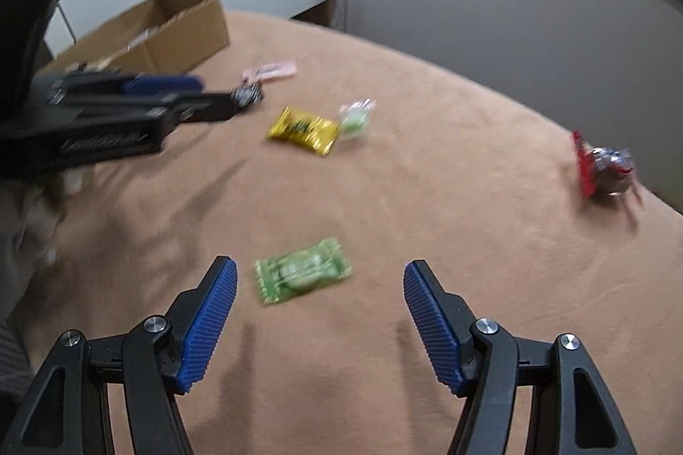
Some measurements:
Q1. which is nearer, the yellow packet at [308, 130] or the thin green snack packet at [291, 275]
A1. The thin green snack packet

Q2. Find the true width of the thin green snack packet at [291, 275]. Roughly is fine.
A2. 2 cm

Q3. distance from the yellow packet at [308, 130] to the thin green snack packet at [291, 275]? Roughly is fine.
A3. 10 cm

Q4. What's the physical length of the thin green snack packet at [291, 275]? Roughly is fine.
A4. 5 cm

